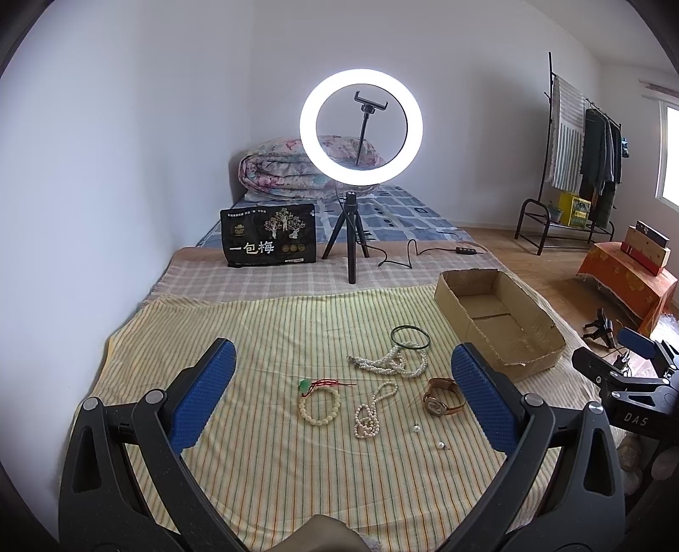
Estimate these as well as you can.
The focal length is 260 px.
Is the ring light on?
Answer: Yes, it's lit.
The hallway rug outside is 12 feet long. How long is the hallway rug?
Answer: 12 feet.
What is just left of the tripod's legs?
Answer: A black printed bag.
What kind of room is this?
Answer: A bedroom.
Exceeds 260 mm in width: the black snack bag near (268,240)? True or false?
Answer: False
